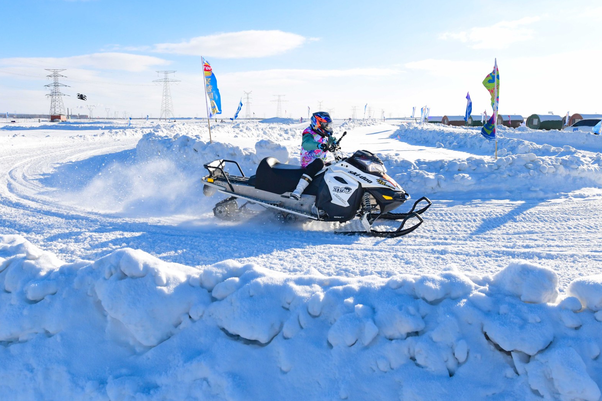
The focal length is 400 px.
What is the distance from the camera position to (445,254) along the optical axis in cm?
459

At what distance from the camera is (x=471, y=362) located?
2.40 metres

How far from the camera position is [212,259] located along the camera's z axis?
4623 mm

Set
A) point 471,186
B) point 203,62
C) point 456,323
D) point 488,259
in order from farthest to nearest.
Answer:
point 203,62 > point 471,186 > point 488,259 > point 456,323

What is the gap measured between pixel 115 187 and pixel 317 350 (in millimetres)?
7799

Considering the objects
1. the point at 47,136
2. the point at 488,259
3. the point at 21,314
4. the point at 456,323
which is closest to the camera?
the point at 456,323

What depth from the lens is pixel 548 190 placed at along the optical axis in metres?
7.86

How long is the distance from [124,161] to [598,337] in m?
12.8

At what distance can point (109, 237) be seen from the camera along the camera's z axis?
5.55 m

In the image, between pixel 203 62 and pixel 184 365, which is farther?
pixel 203 62

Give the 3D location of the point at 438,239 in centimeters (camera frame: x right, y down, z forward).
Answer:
(178, 51, 521)

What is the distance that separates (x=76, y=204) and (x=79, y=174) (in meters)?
3.78

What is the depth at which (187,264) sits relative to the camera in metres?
4.47

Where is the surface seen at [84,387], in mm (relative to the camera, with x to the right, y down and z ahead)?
(-1373, 1181, 2658)

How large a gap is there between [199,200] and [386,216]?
13.0ft

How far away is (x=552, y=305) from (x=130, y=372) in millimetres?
2764

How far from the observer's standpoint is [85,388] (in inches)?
104

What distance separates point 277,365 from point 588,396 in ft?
5.65

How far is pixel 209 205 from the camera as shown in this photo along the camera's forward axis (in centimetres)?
776

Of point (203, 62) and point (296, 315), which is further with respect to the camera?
point (203, 62)

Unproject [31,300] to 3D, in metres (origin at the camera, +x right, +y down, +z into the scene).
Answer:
(-2.01, 0.74, 3.13)

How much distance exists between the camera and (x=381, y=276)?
150 inches
